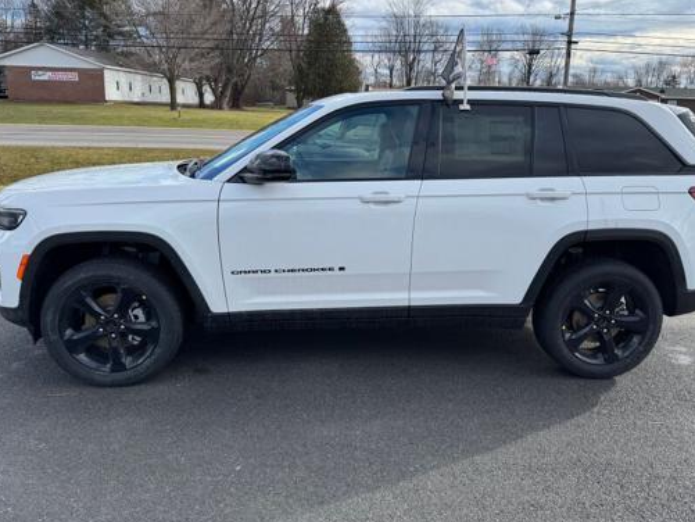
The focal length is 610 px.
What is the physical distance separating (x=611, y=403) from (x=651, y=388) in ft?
1.39

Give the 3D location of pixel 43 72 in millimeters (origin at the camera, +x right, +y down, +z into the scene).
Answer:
(-27497, -17030, 56497)

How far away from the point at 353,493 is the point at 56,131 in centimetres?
2942

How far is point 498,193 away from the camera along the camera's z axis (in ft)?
12.3

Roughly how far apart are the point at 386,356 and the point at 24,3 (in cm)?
9229

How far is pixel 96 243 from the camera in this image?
3869 mm

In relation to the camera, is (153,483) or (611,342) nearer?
(153,483)

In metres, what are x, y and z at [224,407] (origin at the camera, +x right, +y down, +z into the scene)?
(-0.74, 0.88, 3.68)

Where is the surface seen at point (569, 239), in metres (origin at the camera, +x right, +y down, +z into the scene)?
(1.41, -0.14, 3.84)

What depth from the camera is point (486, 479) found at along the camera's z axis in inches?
117

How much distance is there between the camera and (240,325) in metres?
3.89

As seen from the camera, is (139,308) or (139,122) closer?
(139,308)

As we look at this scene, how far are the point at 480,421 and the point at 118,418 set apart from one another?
6.85 feet

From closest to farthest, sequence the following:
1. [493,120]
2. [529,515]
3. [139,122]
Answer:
[529,515] → [493,120] → [139,122]

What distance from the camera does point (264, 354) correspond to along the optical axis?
4.45m

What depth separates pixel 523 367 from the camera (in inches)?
168

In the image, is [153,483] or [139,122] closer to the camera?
[153,483]

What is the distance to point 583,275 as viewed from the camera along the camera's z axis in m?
3.94

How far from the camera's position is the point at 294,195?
3681 millimetres

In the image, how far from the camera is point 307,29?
211 ft

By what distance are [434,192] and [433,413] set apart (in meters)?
1.33

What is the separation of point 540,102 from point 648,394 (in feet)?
6.60

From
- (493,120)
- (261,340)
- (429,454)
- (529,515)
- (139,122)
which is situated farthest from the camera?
(139,122)
